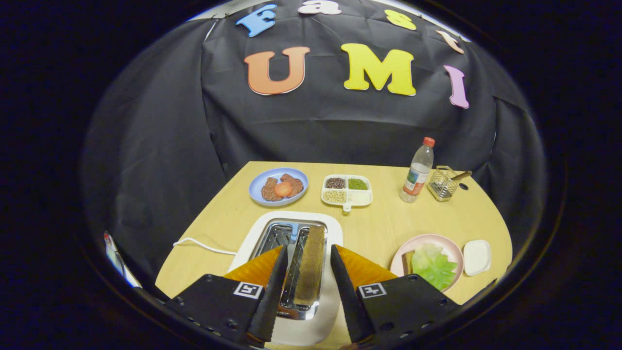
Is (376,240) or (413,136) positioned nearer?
(376,240)

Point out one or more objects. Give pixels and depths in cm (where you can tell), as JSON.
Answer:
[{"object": "white cord", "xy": [202, 245]}, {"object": "wire basket", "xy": [442, 183]}, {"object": "bottle", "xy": [418, 171], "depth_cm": 39.0}, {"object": "small white dish", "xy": [476, 256]}, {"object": "pink plate", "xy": [450, 248]}, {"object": "toaster", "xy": [291, 272]}]

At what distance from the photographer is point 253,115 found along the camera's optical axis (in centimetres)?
67.9

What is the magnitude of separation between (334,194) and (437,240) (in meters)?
0.362

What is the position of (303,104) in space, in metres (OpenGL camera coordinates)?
(-0.054, 0.402, -0.657)

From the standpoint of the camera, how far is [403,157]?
2.488 feet

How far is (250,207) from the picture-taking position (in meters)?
0.451

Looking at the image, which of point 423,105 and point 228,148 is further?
point 228,148

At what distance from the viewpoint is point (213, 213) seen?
0.417m

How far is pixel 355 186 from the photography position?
0.529 metres

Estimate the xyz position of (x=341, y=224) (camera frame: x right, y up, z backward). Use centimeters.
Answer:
(7.1, -14.0, -40.1)

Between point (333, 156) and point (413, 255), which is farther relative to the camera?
point (333, 156)

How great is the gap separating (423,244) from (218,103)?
40.79 inches

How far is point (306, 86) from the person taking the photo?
0.606 m

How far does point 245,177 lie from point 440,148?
3.438ft

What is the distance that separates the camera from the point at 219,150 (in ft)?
2.480

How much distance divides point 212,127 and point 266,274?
869 mm

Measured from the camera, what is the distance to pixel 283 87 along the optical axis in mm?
606
